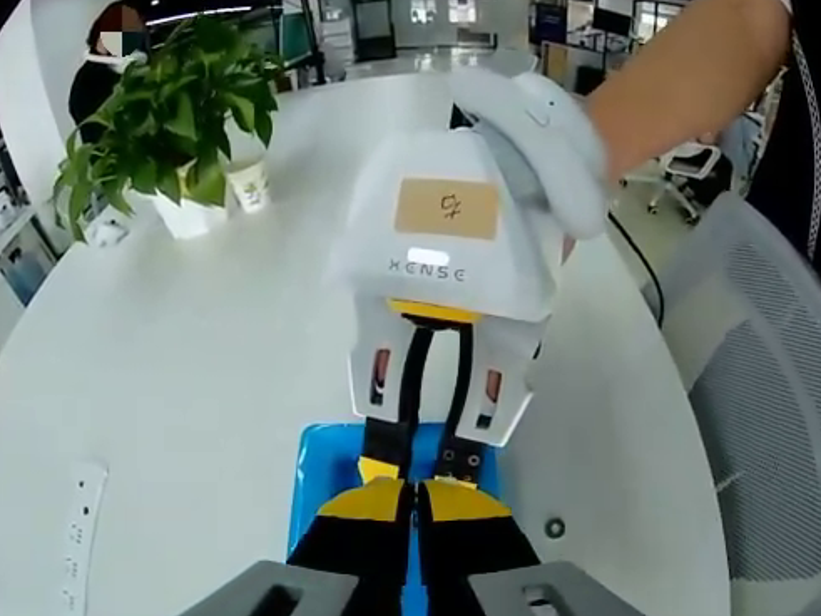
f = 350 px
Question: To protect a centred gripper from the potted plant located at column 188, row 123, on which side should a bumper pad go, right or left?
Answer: left

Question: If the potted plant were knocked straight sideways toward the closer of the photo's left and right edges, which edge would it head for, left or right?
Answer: left

